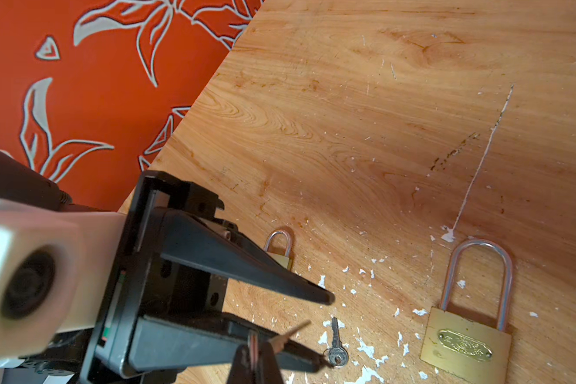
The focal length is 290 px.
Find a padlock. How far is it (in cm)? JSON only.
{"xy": [466, 347], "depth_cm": 24.3}
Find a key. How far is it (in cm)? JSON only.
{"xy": [338, 356], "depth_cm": 30.3}
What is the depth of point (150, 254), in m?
0.138
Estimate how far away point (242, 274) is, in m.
0.126
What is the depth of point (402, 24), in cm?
44.0
